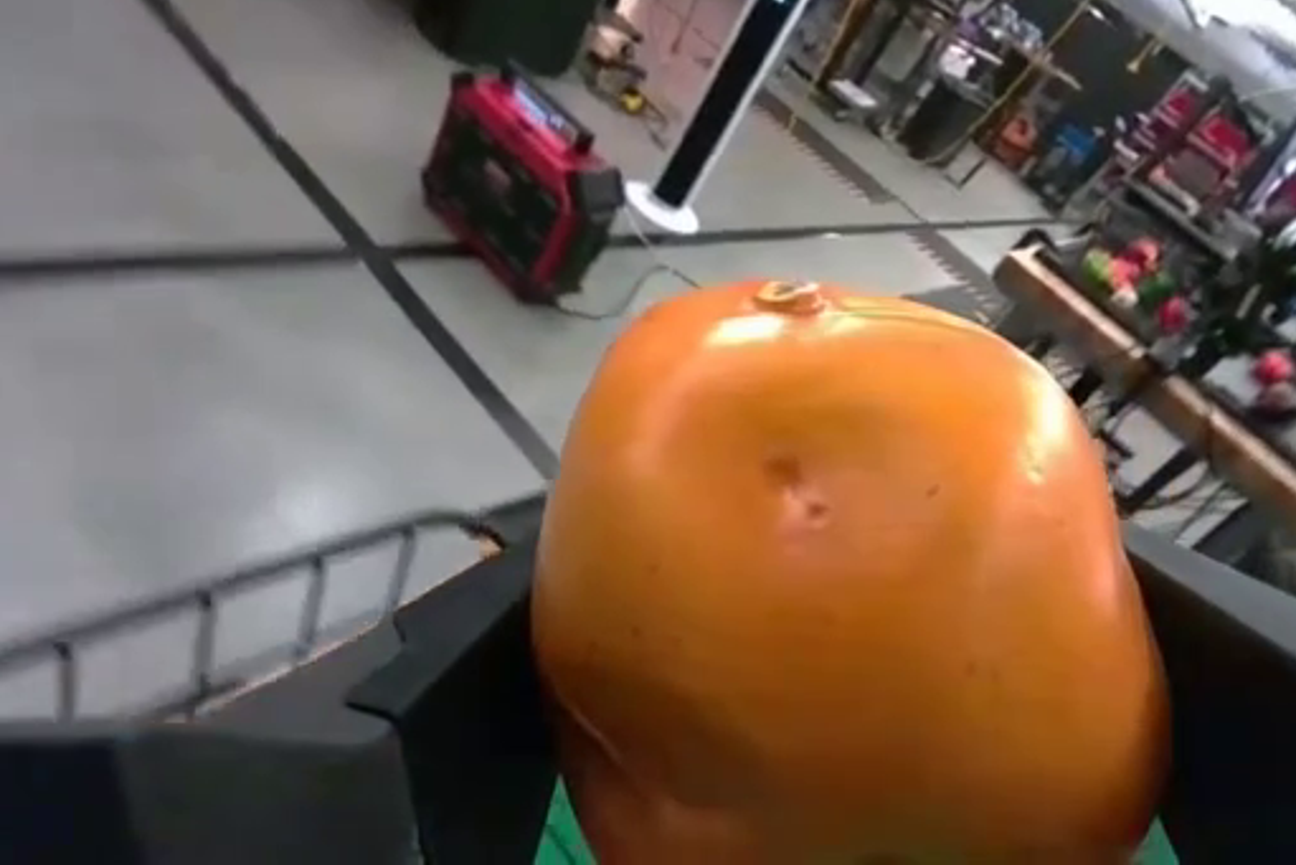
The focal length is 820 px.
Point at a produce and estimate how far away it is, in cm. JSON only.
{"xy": [845, 650], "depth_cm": 6.6}
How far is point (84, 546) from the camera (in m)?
1.114
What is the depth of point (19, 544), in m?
1.075
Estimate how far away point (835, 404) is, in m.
0.071
